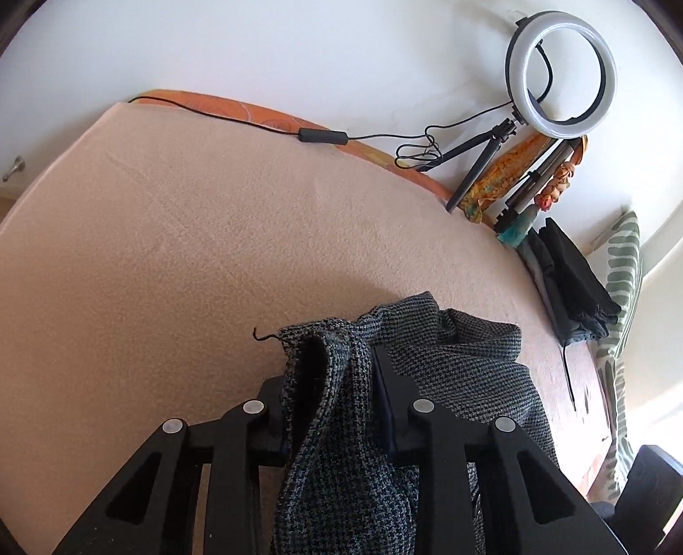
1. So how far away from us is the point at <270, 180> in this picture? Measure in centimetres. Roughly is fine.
24
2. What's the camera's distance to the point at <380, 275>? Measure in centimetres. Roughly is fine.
24
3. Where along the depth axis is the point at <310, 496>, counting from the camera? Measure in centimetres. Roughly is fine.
7
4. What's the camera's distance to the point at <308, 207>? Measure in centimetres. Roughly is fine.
25
